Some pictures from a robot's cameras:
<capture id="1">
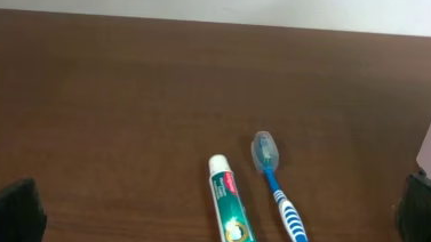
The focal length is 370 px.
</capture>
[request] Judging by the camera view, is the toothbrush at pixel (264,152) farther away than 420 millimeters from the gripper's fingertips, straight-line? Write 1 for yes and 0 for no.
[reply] 0
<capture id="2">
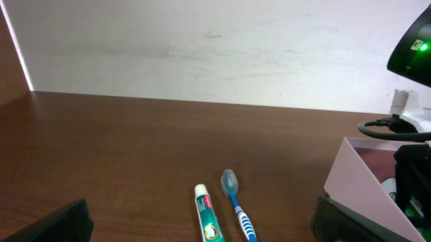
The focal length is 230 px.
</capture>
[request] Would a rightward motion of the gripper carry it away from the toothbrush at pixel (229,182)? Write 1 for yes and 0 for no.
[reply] 0
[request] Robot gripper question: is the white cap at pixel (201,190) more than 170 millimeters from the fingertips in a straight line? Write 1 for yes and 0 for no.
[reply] 1
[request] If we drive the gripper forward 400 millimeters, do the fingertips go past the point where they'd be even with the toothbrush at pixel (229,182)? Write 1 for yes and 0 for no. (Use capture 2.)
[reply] 1
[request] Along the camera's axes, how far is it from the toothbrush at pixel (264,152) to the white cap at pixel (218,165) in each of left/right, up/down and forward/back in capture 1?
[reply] Left: 40 millimeters, down: 7 millimeters, back: 19 millimeters.
